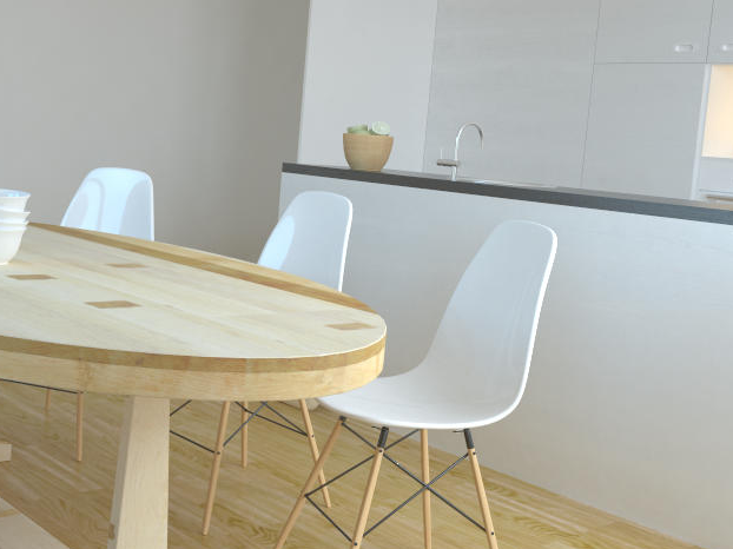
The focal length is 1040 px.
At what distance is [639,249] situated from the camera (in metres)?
3.17

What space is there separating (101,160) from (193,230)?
0.83 meters

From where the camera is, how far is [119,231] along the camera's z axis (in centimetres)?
361

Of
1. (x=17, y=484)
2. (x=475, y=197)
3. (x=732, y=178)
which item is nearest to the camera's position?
(x=17, y=484)

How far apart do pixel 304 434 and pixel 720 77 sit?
3036 millimetres

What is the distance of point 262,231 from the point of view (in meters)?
7.17

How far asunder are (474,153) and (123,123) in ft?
7.02

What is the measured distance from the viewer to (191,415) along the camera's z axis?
12.7 feet

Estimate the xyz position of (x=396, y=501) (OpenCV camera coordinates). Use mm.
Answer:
(87, 677, 3165)

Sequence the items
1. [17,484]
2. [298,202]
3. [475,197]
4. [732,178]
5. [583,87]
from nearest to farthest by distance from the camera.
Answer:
[17,484], [298,202], [475,197], [732,178], [583,87]

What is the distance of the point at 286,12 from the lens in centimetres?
703

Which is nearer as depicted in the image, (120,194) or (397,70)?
(120,194)

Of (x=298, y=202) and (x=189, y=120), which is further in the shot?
(x=189, y=120)

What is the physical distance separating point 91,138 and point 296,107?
162 cm

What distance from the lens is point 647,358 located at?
3159 millimetres

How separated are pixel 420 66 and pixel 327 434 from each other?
2.92 metres

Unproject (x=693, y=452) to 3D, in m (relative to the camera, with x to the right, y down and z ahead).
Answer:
(0.92, 0.50, 3.07)

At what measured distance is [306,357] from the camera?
158 cm

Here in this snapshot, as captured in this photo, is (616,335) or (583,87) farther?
(583,87)

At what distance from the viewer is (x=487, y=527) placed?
7.86ft

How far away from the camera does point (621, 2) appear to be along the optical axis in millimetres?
5241

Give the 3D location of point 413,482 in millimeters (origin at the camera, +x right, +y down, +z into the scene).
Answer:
(144, 658, 3359)

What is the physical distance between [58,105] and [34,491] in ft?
11.7
